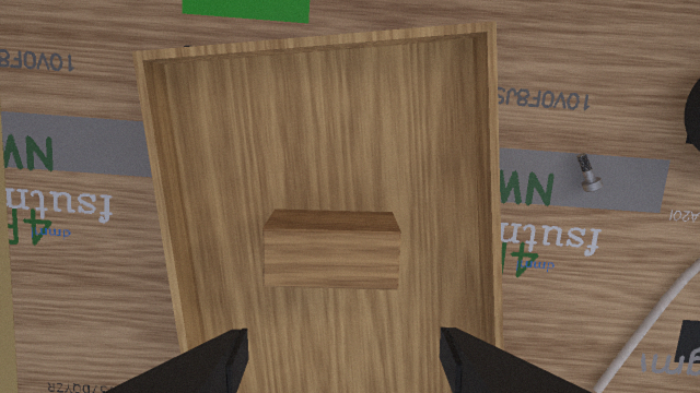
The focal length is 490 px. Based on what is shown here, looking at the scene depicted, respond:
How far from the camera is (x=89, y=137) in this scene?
11.83 inches

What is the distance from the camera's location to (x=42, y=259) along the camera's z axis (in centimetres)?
31.5

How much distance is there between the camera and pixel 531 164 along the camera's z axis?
1.006ft

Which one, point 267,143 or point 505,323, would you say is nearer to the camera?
point 267,143

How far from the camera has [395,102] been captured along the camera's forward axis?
295 mm

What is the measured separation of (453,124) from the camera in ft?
0.979

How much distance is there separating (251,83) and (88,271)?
162 mm

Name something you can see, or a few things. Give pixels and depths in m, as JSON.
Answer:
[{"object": "block", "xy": [331, 249], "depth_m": 0.261}, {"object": "tray", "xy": [330, 154], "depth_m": 0.301}, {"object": "bolt", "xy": [588, 175], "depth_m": 0.300}]

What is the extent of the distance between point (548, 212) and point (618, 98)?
0.264 feet

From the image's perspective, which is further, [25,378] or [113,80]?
[25,378]

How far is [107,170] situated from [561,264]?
0.295m

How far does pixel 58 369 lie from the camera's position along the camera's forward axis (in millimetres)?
330

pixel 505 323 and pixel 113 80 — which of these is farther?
pixel 505 323

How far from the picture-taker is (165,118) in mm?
286

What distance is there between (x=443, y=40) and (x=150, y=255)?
226 millimetres

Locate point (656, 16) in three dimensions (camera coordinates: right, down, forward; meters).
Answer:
(0.182, -0.107, 0.290)

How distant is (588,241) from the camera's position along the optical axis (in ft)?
1.039

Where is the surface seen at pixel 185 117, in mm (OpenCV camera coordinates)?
(-99, -48, 296)
